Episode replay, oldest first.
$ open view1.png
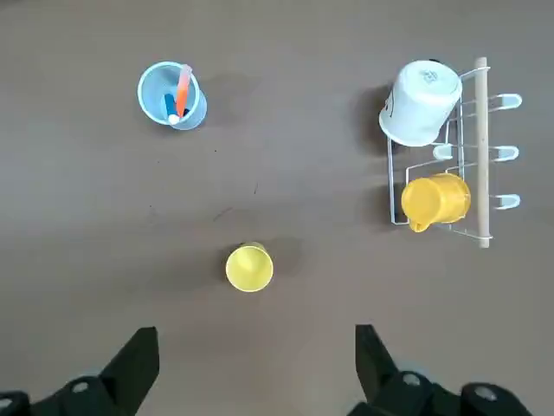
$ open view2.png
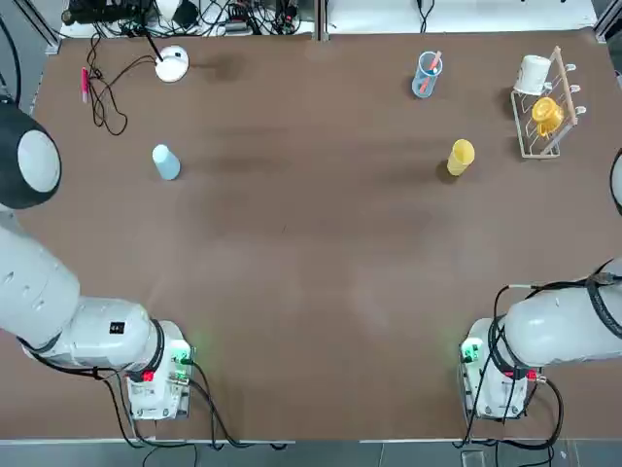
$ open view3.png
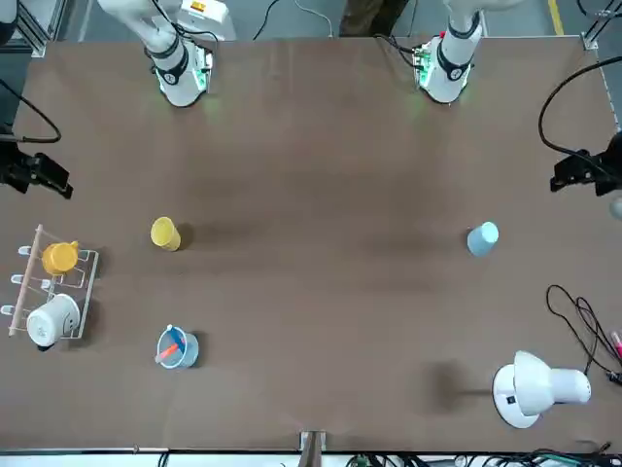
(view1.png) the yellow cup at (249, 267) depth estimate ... 23.5 in.
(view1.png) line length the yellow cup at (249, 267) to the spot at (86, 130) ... 14.9 in.
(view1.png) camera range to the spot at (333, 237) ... 24.5 in.
